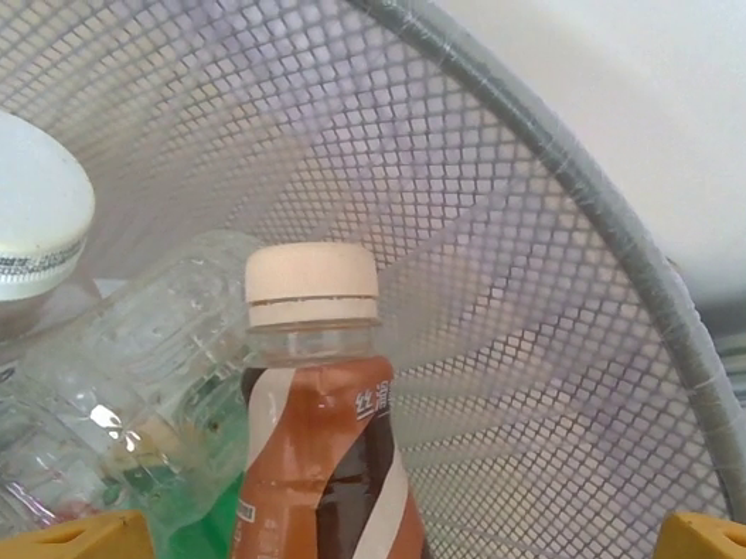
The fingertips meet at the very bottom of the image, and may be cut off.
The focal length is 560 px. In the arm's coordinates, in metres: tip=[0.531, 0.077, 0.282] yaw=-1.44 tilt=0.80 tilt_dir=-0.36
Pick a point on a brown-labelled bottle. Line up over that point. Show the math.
Brown-labelled bottle: pixel (319, 510)
Going straight down, the gripper lands at: (347, 521)
Error right in the picture ≈ -0.006 m
Error up in the picture ≈ 0.003 m
Picture right, in the arm's axes = (cos(yaw), sin(yaw)) = (cos(-1.44), sin(-1.44)) = (0.130, -0.991)
Picture up, in the arm's axes = (-sin(yaw), cos(yaw)) = (0.991, 0.130)
Move = error right × picture right + error up × picture up = -0.006 × (0.130, -0.991) + 0.003 × (0.991, 0.130) = (0.002, 0.006) m
New position = tip + move = (0.531, 0.077) + (0.002, 0.006) = (0.533, 0.083) m
Length of the move = √(0.002² + 0.006²) = 0.006 m
Already lined up (within 0.02 m)? 0.006 < 0.02, so yes
